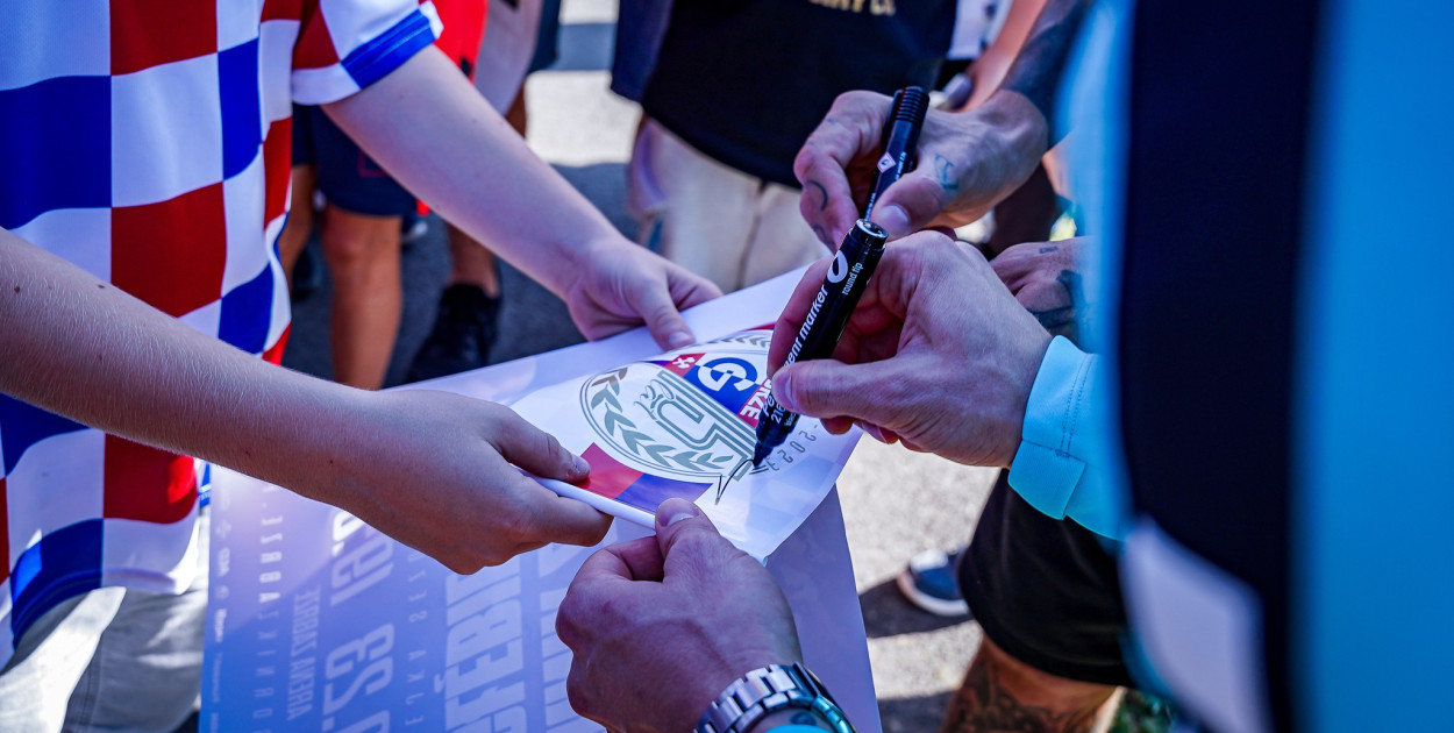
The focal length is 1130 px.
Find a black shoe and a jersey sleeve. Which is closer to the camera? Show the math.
Black shoe: at (458, 333), depth: about 152.2 cm
Jersey sleeve: at (1069, 443), depth: about 64.7 cm
Depths: 64.7 < 152.2
Closer to the camera: jersey sleeve
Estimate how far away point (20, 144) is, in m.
0.604
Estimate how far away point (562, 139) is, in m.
2.123
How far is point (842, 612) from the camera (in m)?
0.651
